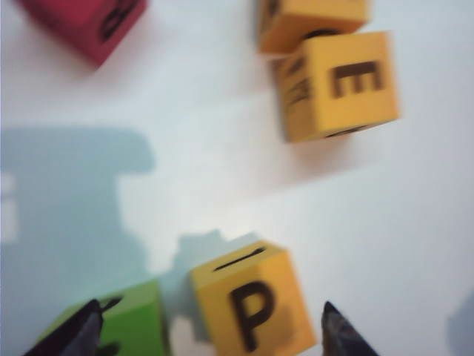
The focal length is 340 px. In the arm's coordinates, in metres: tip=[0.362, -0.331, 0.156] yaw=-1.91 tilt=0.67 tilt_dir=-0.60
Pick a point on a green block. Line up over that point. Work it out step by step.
Green block: pixel (133, 322)
Where the gripper would land: (190, 267)
Gap right in the picture ≈ -0.027 m
Gap up in the picture ≈ -0.020 m
Picture right, in the arm's axes = (cos(yaw), sin(yaw)) = (cos(-1.91), sin(-1.91)) = (-0.333, -0.943)
Picture up, in the arm's axes = (-sin(yaw), cos(yaw)) = (0.943, -0.333)
Move = gap right · picture right + gap up · picture up = -0.027 · (-0.333, -0.943) + (-0.020) · (0.943, -0.333) = (-0.010, 0.032) m
Target = tip + move = (0.362, -0.331) + (-0.010, 0.032) = (0.352, -0.299) m
Length of the move = √((-0.010)² + 0.032²) = 0.034 m
Lined up before the move (within 0.02 m)? 0.034 ≥ 0.02, so no
